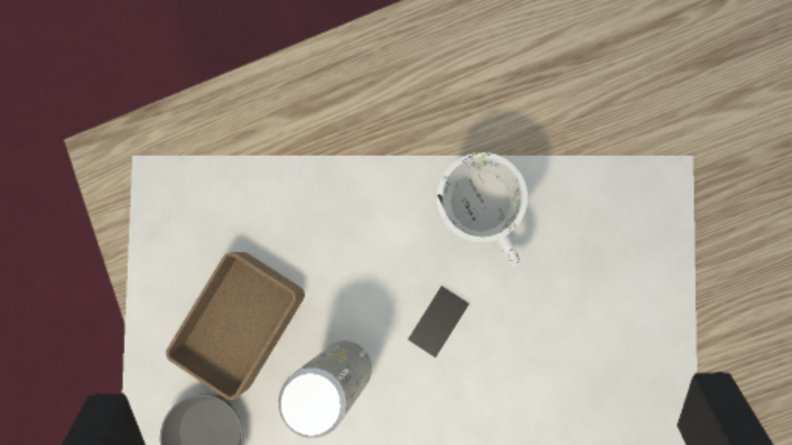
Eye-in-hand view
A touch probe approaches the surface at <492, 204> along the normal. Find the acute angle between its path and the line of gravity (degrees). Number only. 0
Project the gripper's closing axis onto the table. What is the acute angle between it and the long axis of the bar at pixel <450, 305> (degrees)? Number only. 56
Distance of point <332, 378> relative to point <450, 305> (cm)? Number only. 16.0
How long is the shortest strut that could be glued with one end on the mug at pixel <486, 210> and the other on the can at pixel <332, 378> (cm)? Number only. 14.3
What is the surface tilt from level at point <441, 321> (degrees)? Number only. 0
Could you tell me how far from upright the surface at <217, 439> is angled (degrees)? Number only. 90
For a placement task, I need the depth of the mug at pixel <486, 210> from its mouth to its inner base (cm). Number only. 6.6
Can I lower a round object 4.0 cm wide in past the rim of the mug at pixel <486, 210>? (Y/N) Y
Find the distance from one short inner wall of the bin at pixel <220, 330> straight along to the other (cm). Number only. 11.3
